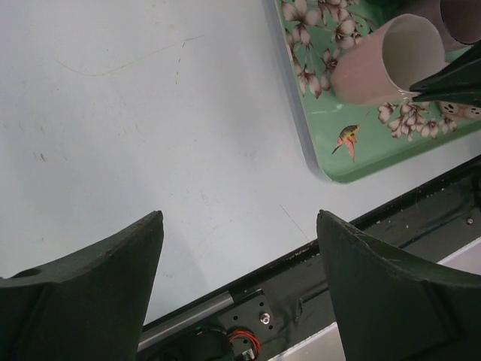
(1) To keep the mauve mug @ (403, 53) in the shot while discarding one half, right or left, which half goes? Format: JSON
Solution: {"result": "left"}
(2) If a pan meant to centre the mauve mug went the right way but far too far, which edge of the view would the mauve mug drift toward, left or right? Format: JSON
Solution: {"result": "left"}
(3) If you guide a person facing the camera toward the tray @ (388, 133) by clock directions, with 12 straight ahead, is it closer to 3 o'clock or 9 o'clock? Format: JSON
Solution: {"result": "9 o'clock"}
